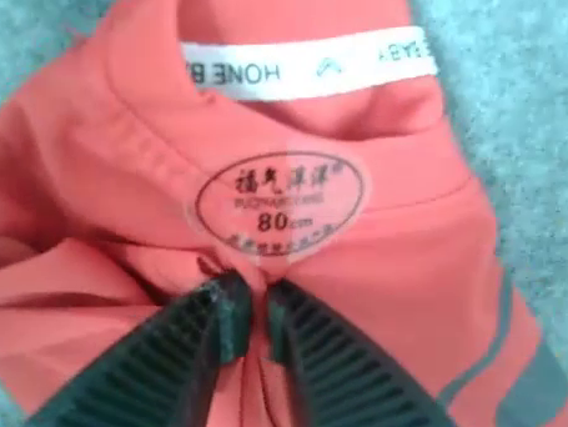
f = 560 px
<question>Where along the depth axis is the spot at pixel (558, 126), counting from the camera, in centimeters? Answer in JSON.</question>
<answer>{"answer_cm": 13.7}</answer>
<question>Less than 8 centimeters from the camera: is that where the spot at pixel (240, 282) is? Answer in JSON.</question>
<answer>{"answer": false}</answer>
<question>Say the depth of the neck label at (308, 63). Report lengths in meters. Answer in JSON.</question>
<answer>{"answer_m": 0.117}</answer>
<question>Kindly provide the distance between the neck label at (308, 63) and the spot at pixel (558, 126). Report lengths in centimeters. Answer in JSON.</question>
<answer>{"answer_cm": 6.6}</answer>
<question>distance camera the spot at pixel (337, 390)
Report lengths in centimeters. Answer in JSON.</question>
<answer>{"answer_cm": 9.6}</answer>
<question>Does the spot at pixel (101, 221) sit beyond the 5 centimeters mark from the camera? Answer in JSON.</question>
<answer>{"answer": true}</answer>
